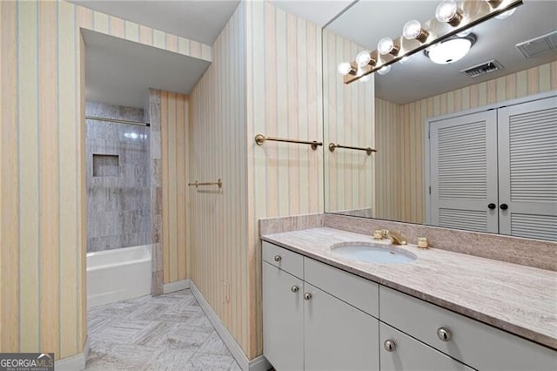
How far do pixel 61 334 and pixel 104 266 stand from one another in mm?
1057

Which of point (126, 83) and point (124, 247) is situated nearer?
point (126, 83)

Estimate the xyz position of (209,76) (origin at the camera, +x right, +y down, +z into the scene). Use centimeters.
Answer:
(-62, -99, 219)

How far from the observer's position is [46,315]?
1521mm

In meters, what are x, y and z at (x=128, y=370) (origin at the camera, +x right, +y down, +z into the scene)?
(-0.99, 1.22, 1.61)

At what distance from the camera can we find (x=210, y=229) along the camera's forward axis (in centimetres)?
218

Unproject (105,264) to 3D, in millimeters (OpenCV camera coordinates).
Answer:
(-2050, 934, 2881)

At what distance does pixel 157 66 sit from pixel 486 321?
2.67 m

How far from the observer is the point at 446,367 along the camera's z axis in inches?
26.1

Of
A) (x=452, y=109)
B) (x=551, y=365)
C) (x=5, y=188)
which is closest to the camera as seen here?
(x=551, y=365)

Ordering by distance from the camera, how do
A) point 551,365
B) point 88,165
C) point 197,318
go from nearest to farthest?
point 551,365, point 197,318, point 88,165

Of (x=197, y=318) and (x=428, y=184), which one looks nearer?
(x=428, y=184)

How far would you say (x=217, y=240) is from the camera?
2.00 meters

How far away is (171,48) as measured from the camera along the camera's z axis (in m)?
1.96

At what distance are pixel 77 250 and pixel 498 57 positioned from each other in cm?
256

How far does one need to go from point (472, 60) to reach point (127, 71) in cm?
264

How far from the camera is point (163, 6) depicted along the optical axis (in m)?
1.65

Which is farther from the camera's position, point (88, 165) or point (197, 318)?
point (88, 165)

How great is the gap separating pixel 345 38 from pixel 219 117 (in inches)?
43.1

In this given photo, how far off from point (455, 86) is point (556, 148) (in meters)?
0.48

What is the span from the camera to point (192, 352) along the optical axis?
1.77 meters

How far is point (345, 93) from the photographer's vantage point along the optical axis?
5.86 feet

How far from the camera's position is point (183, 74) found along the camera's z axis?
2363 millimetres
